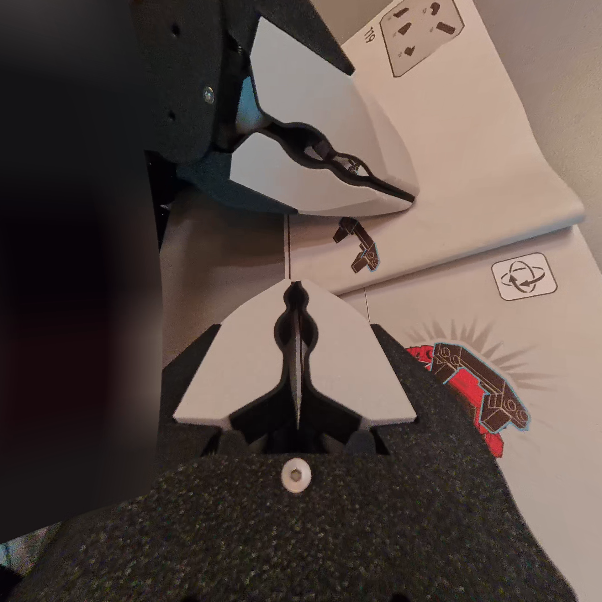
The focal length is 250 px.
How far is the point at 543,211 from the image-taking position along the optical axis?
0.097 meters

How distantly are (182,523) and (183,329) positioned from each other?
0.629 feet

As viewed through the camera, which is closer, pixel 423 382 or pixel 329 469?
pixel 329 469

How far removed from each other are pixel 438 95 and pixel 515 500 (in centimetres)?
18.3

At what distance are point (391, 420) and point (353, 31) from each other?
258mm

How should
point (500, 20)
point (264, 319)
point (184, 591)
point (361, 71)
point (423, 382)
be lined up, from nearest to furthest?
point (184, 591), point (423, 382), point (264, 319), point (500, 20), point (361, 71)

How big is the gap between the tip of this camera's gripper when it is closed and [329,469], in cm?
10.3

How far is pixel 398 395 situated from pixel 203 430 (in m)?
0.052

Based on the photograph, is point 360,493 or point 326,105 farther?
point 326,105

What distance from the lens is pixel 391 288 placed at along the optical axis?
0.408 feet

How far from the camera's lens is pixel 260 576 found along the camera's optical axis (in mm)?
38

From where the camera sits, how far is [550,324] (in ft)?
0.294

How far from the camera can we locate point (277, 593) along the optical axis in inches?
1.46

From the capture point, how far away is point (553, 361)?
0.087m

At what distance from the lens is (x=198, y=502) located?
4.6 cm

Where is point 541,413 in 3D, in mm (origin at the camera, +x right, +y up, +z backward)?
(82, -38, -86)

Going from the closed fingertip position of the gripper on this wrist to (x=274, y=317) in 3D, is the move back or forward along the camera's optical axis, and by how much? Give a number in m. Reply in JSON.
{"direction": "back", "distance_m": 0.046}

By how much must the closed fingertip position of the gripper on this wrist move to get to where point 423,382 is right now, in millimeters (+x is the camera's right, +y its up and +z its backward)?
(38, -33, 70)

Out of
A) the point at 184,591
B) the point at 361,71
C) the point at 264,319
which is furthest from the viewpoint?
the point at 361,71

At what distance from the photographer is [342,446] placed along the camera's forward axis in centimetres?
11.8

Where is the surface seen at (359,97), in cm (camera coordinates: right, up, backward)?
(2.3, 8.0, -10.0)

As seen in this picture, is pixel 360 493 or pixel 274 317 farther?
pixel 274 317

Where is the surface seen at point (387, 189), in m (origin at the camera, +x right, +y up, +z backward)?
(0.041, 0.053, -0.120)

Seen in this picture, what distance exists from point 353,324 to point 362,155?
0.074 metres

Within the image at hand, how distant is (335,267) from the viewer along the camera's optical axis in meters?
0.143

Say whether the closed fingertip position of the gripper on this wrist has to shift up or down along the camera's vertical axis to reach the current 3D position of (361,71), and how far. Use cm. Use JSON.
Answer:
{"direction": "up", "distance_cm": 14.6}
